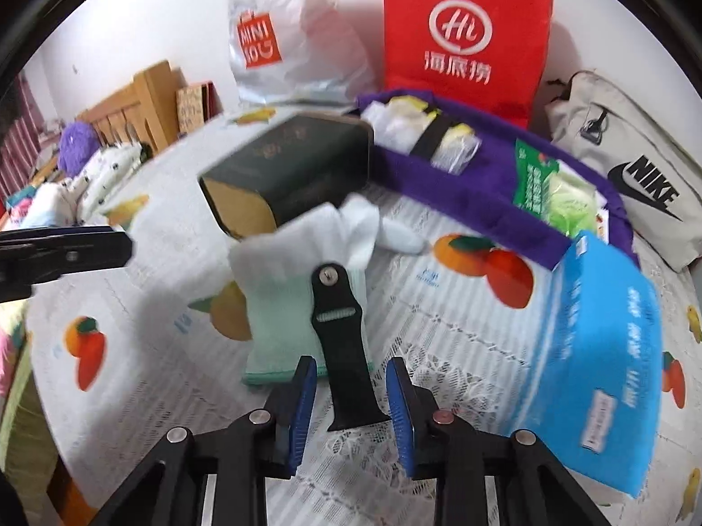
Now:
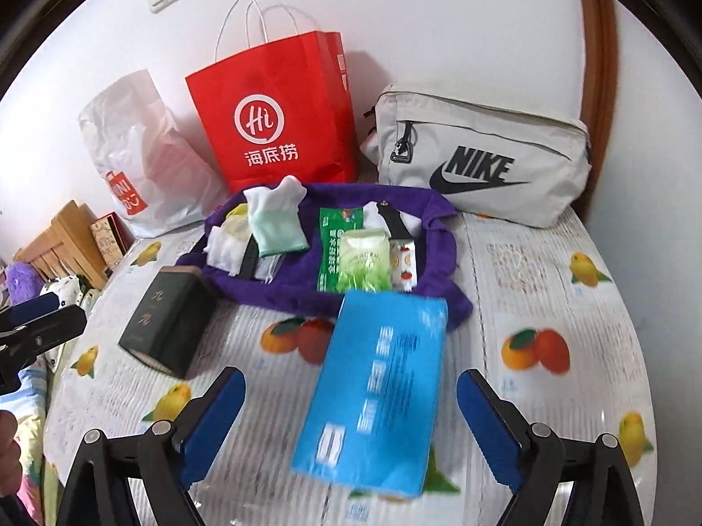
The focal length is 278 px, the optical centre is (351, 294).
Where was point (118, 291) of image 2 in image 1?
[201, 144]
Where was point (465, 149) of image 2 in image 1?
[647, 161]
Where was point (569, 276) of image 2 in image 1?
[687, 323]
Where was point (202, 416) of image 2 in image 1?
on the gripper
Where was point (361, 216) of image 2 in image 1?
[556, 167]
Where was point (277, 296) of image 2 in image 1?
[477, 199]
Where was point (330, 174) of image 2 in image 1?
[513, 115]
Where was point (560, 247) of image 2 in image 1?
[682, 293]
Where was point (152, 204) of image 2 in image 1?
[289, 61]
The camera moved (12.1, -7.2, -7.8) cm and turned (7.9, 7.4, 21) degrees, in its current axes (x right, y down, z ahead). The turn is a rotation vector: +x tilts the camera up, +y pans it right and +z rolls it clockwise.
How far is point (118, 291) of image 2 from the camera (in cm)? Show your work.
Match in image 1: (201, 144)
Lens distortion: too large to triangulate
Estimated depth: about 38.6 cm
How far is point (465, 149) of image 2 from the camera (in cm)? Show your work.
Match in image 1: (647, 161)
Lens distortion: too large to triangulate
Estimated depth: about 31.0 cm
